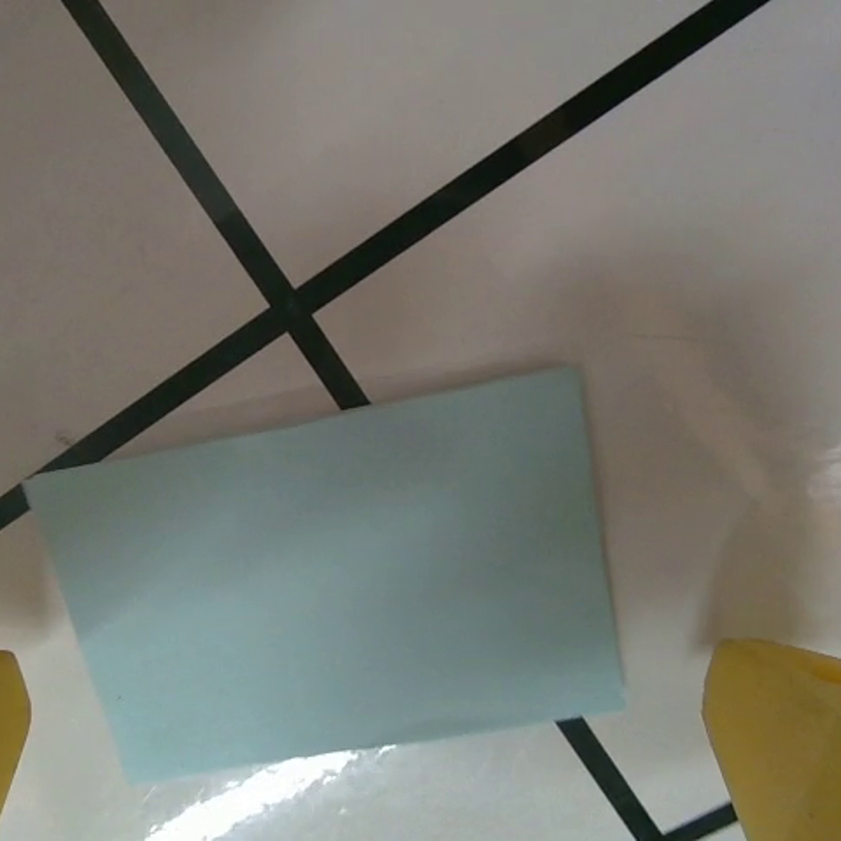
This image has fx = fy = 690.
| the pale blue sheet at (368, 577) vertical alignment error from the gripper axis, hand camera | Up: 0.8 centimeters. |
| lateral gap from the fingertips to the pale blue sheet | Right: 0.1 centimeters. |
